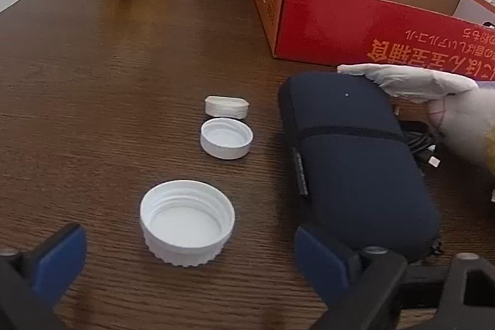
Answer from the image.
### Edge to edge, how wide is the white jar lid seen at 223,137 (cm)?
3.1 cm.

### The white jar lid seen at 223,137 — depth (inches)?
9.6 in.

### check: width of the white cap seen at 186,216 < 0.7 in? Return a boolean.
False

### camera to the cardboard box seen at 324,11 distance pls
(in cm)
33.7 cm.

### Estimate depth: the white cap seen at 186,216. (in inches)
7.3 in.

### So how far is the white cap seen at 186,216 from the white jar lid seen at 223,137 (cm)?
6.9 cm.

